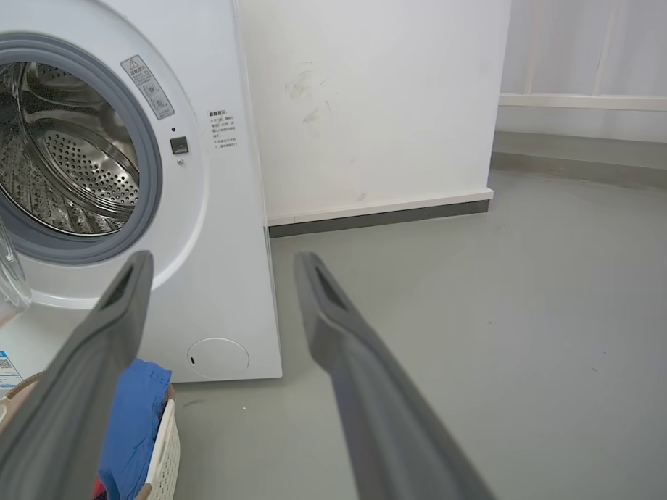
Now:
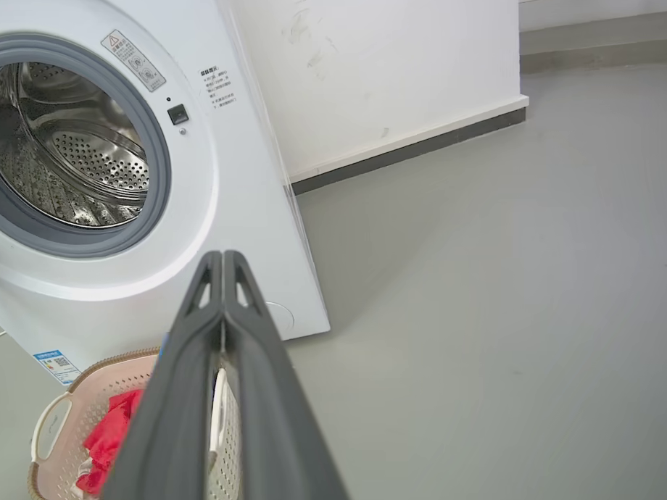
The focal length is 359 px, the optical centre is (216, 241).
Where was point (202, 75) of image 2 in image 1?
[210, 116]
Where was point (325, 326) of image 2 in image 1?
[278, 372]
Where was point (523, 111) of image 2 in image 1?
[486, 203]
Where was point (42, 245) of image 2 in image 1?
[13, 241]
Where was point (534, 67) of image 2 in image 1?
[503, 165]
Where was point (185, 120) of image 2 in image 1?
[185, 152]
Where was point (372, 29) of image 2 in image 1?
[366, 102]
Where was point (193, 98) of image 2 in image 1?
[197, 134]
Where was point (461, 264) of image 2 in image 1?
[412, 334]
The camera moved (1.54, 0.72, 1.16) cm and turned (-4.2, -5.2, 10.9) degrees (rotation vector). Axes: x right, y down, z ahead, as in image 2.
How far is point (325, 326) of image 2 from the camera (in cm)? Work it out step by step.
Match in image 1: (278, 372)
Lens distortion: small
Without the rotation = (278, 372) rotated by (4.2, 5.2, -10.9) degrees = (332, 329)
Shift in x = 332 - 325 = 7 px, too small to triangulate
Depth ≈ 65.2 cm
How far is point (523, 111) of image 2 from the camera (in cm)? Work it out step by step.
Match in image 1: (486, 203)
Lens distortion: too large to triangulate
Depth ≈ 96.8 cm
